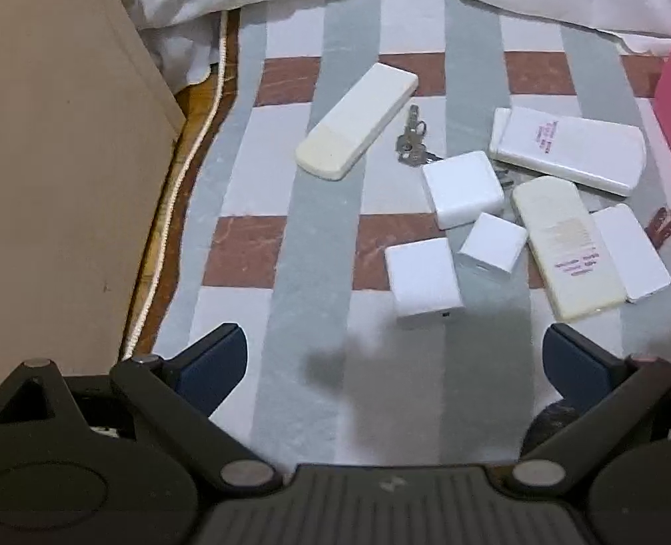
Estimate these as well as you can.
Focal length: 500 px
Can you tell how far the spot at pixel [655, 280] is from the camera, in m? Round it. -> About 0.32 m from the camera.
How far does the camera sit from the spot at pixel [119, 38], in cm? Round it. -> 39 cm or so.
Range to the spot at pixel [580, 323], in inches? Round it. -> I'd say 13 in.
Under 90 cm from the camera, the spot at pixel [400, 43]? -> yes
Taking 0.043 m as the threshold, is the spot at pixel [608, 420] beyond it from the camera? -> yes
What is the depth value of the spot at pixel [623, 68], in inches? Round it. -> The depth is 17 in.
